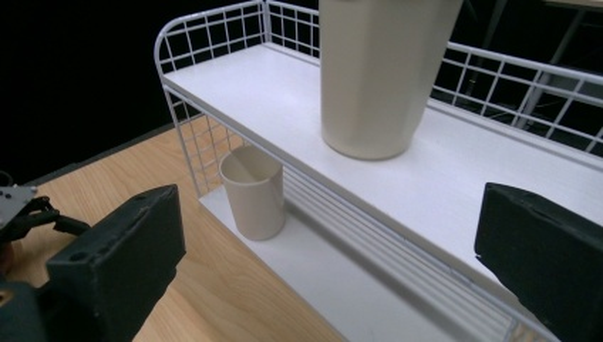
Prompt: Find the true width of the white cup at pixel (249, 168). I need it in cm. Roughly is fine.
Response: 6 centimetres.

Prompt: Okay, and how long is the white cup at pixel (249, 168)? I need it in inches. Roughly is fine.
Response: 5 inches.

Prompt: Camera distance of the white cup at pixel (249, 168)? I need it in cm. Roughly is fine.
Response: 39 centimetres.

